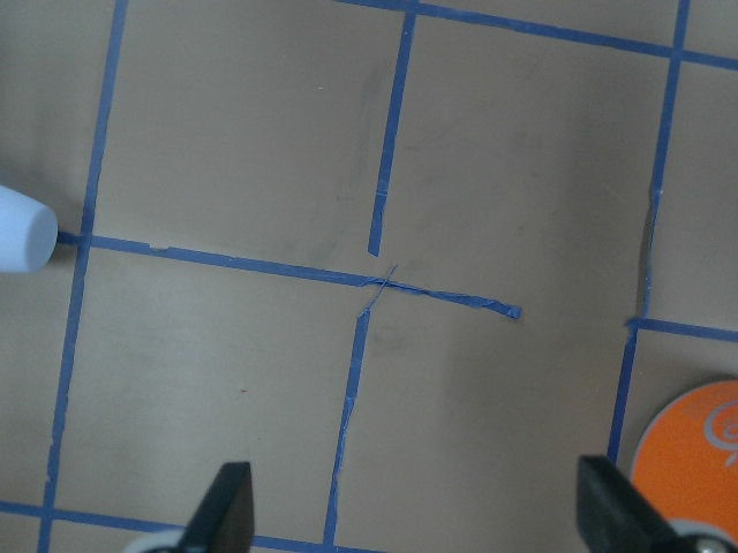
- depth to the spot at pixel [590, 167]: 47 centimetres
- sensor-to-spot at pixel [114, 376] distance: 46 centimetres
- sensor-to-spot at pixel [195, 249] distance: 46 centimetres
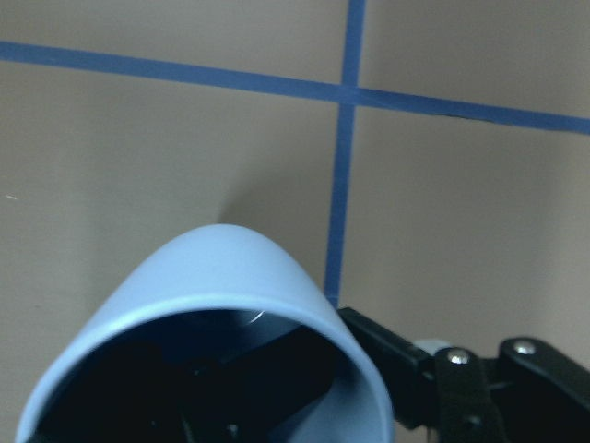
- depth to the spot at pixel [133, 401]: 10 centimetres
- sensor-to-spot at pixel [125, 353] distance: 11 centimetres
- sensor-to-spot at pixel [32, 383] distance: 25 centimetres
